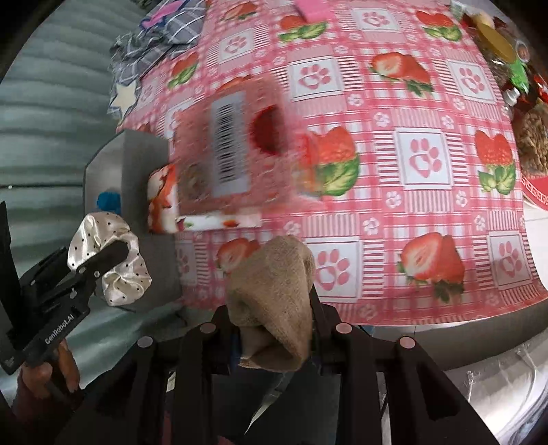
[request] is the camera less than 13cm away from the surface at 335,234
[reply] Nope
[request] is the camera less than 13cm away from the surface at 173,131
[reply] Nope
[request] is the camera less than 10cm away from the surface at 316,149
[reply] Nope
